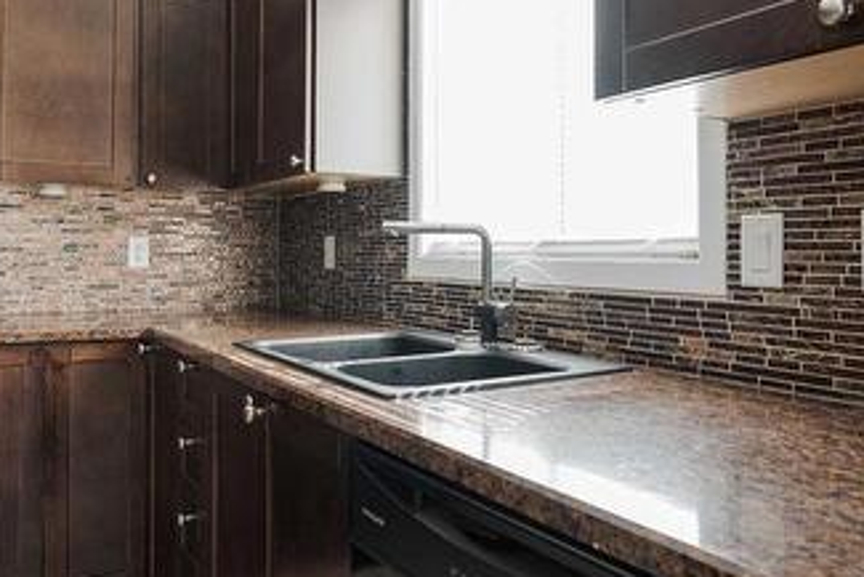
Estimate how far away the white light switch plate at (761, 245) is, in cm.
133.8
